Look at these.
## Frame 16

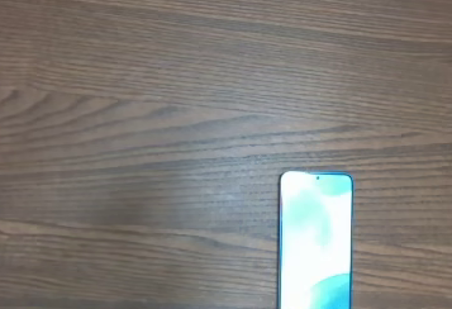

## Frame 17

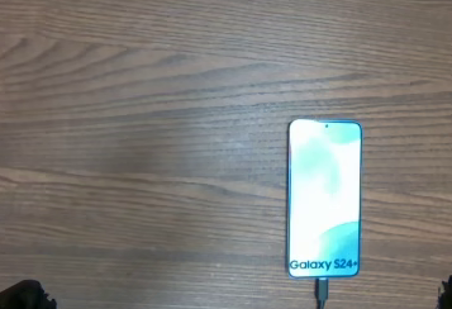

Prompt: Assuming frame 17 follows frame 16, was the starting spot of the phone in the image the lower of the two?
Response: Yes

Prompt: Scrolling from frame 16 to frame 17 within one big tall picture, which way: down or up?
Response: Down

